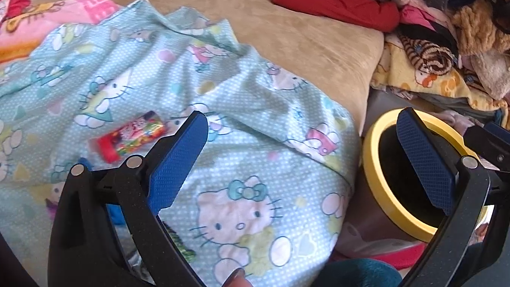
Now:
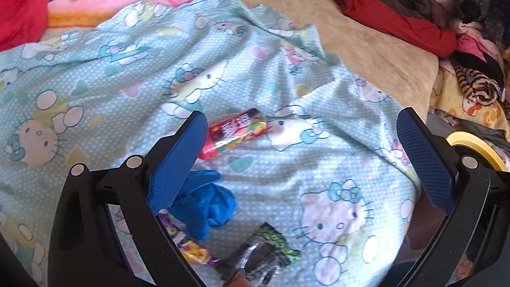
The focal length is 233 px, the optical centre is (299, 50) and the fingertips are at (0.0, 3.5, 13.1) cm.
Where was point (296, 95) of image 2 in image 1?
[198, 93]
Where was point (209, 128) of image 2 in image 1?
[109, 134]
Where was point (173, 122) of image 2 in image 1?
[87, 132]
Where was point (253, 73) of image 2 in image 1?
[160, 76]
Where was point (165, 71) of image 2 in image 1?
[81, 86]
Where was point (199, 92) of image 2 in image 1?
[108, 101]
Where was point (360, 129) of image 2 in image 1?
[264, 121]
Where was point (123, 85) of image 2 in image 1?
[50, 104]
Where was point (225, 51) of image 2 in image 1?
[135, 59]
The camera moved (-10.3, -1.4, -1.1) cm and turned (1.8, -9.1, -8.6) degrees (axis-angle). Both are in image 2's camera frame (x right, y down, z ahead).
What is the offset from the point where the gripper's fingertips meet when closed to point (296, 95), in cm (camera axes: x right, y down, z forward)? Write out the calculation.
Same point in image 1: (198, 93)
Lens distortion: too large to triangulate
Depth by eye ≈ 35.5 cm
Right of the camera = (x - centre x) × depth / focal length = (296 - 299) × 35.5 / 233 = -0.5 cm
Down from the camera = (y - centre y) × depth / focal length = (95 - 50) × 35.5 / 233 = 6.9 cm
Offset = (right, down, depth) - fingertips = (-0.5, 6.9, 35.5) - (0.0, 3.5, 13.1) = (-0.5, 3.4, 22.4) cm
Between the fingers? no
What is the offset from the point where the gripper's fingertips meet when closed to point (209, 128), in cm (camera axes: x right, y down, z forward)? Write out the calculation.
Same point in image 1: (109, 134)
Lens distortion: too large to triangulate
Depth by eye ≈ 23.6 cm
Right of the camera ≈ -10.0 cm
Down from the camera ≈ 8.7 cm
Offset = (right, down, depth) - fingertips = (-10.0, 8.7, 23.6) - (0.0, 3.5, 13.1) = (-10.0, 5.2, 10.5) cm
Between the fingers? no
